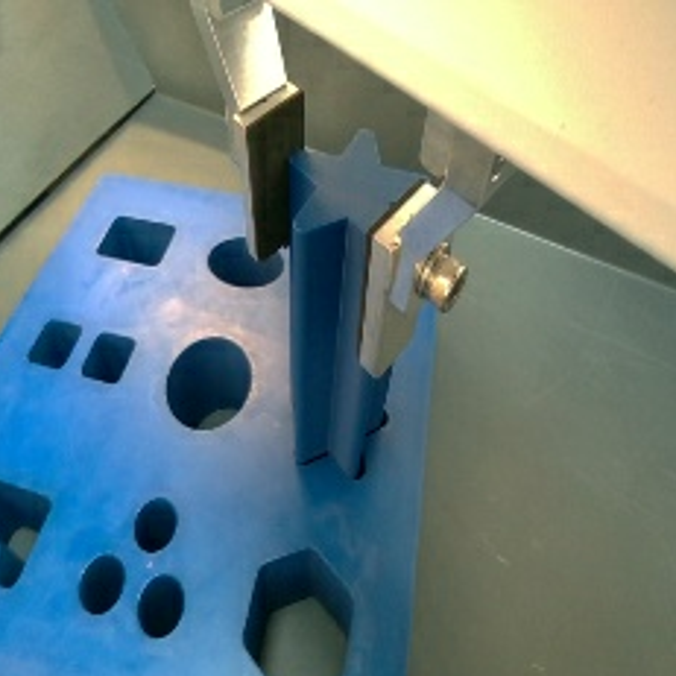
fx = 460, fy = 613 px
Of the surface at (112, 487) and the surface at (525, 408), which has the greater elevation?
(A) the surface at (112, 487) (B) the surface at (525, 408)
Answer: A
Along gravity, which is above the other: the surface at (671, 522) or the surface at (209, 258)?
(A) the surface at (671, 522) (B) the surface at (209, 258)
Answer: B
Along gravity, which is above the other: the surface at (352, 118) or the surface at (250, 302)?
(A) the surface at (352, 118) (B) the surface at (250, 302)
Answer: B
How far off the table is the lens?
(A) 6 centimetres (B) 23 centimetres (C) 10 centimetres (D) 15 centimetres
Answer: B
